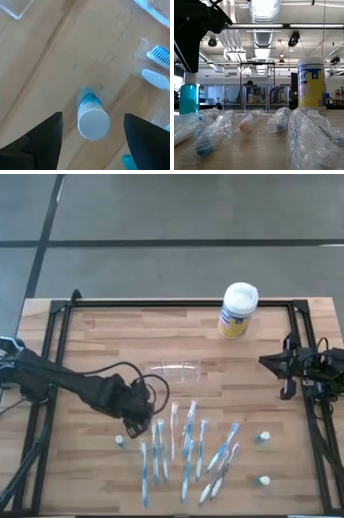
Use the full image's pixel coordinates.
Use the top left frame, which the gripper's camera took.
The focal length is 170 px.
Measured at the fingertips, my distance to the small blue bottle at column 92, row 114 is 0.3 cm.
